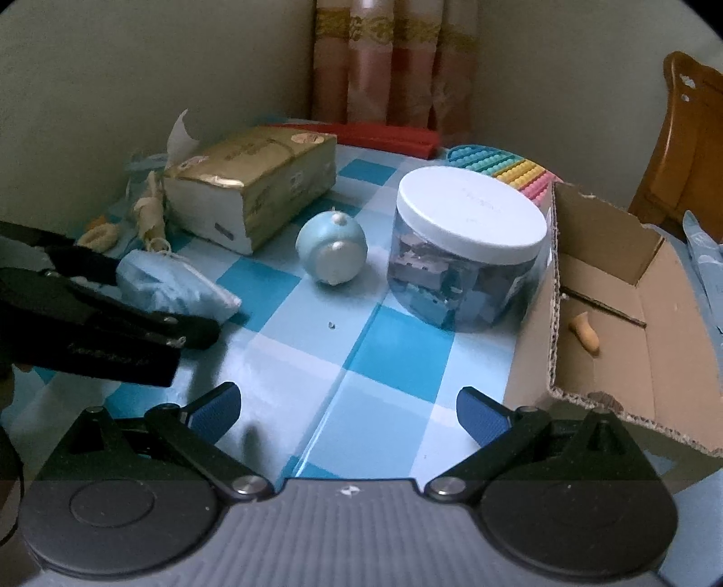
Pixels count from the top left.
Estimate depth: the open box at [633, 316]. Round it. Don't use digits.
Nine inches
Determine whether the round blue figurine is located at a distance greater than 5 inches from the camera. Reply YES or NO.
YES
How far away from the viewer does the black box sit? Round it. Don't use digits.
Black box not found
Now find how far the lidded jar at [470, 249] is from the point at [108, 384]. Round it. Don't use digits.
Nine inches
